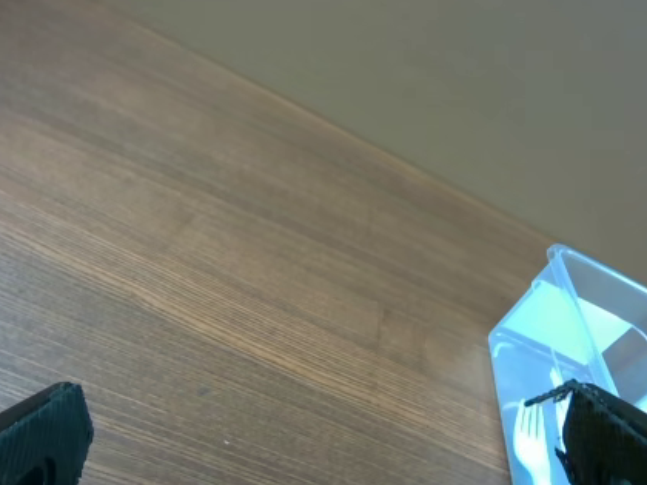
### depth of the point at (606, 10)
478 mm.

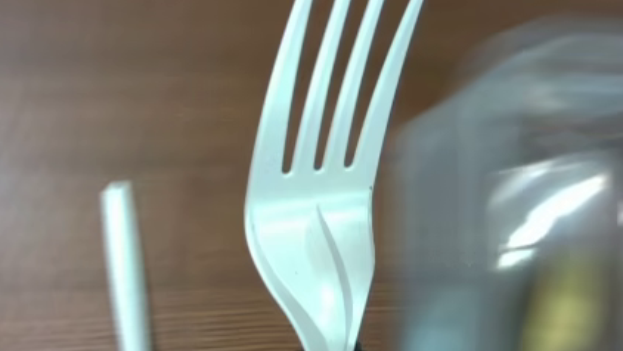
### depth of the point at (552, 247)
252 mm.

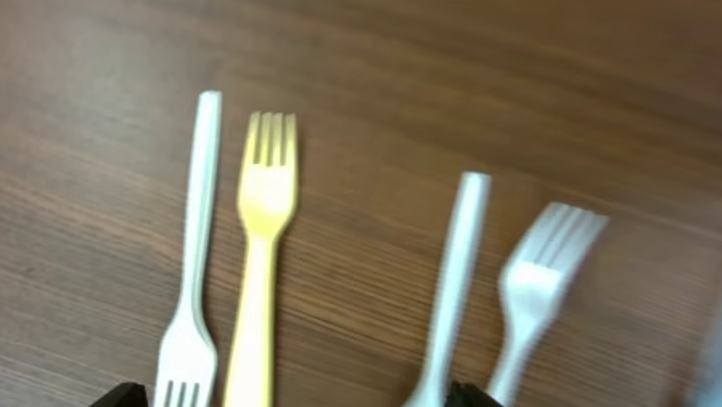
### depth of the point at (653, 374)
261 mm.

